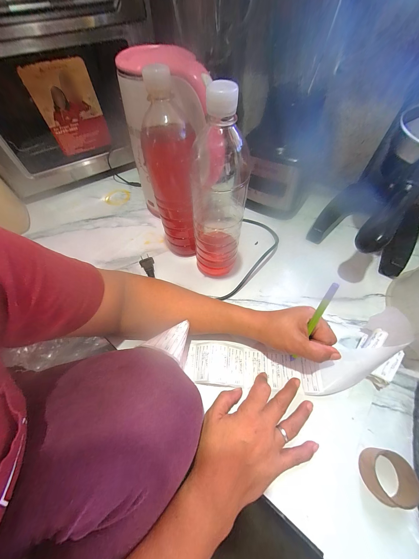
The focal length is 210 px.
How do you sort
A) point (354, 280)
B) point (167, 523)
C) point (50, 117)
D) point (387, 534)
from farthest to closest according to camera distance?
point (50, 117)
point (354, 280)
point (387, 534)
point (167, 523)

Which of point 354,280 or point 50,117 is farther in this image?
point 50,117

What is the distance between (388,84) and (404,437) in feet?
1.931

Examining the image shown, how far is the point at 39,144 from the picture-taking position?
492mm

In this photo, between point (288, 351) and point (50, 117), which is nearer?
point (288, 351)

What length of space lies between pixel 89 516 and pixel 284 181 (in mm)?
543

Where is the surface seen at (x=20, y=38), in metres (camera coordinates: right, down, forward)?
(-0.320, -0.407, 0.355)

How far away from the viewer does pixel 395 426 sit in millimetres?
266

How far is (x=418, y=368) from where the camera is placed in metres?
0.301

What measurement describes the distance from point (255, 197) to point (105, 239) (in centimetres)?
34.9

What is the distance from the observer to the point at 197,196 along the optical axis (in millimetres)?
313

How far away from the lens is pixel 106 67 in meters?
0.440

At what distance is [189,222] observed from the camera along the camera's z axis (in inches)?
13.93

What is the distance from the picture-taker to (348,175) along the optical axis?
1.775 feet

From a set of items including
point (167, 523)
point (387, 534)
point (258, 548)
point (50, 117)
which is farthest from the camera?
point (258, 548)

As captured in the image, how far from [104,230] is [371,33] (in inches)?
22.92

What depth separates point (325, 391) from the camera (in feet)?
0.916

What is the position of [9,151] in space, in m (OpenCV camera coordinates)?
(-0.426, -0.273, 0.448)

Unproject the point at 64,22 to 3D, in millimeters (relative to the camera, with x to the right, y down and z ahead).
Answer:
(-253, -448, 366)

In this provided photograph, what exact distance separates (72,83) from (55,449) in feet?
2.004

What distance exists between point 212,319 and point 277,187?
32.9 centimetres

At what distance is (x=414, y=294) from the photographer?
1.069ft

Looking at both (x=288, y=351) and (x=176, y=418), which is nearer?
(x=176, y=418)
